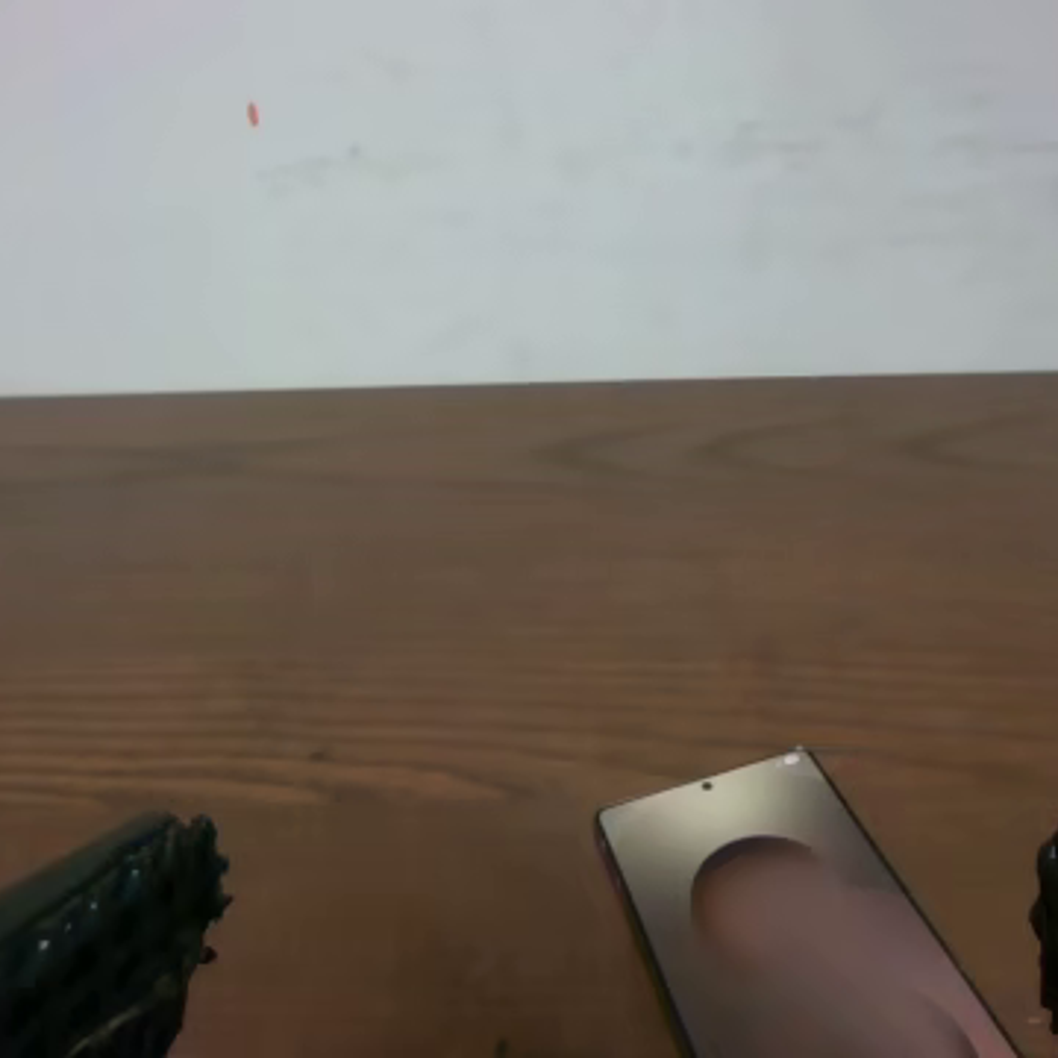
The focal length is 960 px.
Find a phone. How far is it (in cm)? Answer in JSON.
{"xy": [803, 968], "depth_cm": 25.4}
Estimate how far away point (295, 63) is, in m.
0.512
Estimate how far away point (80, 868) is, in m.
0.078
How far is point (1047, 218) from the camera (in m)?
0.572
